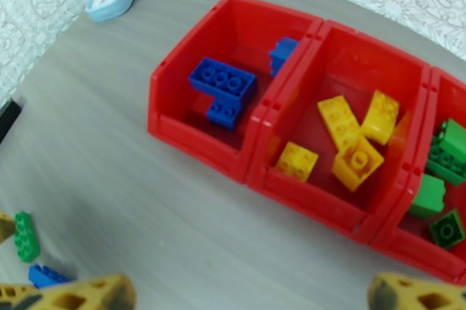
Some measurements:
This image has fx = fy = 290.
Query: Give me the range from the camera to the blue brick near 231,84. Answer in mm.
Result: The camera is 281 millimeters from the blue brick near 231,84.
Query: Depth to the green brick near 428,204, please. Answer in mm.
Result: Close to 222 millimeters.
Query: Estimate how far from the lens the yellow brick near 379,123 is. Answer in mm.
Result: Looks like 268 millimeters.
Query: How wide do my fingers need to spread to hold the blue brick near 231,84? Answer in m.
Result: Roughly 0.038 meters.
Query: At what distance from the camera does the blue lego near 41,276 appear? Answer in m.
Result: The depth is 0.224 meters.
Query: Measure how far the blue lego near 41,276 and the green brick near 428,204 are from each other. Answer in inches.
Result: 16.2 inches or so.
